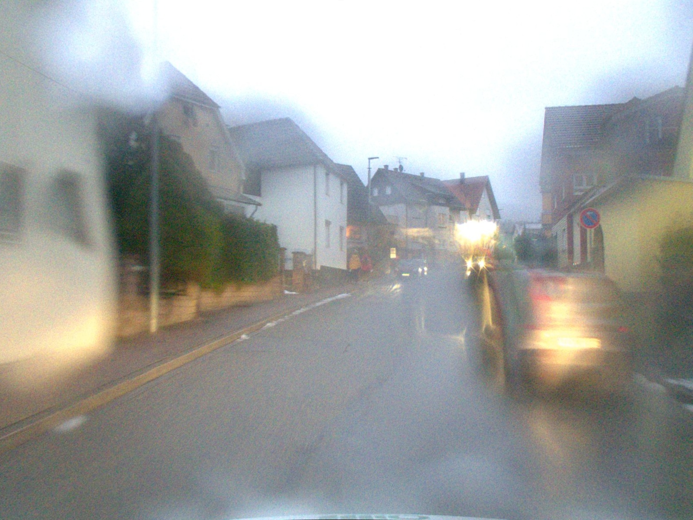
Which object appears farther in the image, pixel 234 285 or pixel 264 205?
pixel 264 205

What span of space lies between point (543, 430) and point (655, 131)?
36320mm

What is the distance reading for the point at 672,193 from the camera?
20.4 meters

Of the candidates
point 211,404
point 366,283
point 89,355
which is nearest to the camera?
point 211,404

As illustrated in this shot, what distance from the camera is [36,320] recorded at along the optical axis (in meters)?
9.46

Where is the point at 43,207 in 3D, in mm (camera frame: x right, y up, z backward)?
(-4236, 701, -9721)

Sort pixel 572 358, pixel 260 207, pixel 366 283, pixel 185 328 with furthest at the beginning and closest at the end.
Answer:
pixel 366 283 > pixel 260 207 > pixel 185 328 > pixel 572 358

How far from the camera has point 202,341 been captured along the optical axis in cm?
1155

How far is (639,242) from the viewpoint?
67.4 feet

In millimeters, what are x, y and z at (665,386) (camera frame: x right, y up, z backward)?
(4070, -1536, -8987)

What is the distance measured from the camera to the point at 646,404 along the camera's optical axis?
8684 mm

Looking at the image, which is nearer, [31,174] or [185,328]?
[31,174]

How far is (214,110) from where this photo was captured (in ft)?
107

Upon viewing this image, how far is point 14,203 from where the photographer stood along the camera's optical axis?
9.32 meters

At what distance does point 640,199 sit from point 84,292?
16.0 meters

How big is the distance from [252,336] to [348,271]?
26.2 m

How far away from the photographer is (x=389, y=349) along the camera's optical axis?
12.2m

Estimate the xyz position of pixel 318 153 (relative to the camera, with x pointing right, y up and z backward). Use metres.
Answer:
(-1.38, 5.05, -34.74)

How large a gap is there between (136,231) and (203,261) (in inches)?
59.4

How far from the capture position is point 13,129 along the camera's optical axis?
9.00m

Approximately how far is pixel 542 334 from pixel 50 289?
683 centimetres

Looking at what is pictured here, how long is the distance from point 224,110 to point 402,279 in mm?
20948

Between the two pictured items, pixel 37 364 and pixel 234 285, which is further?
pixel 234 285
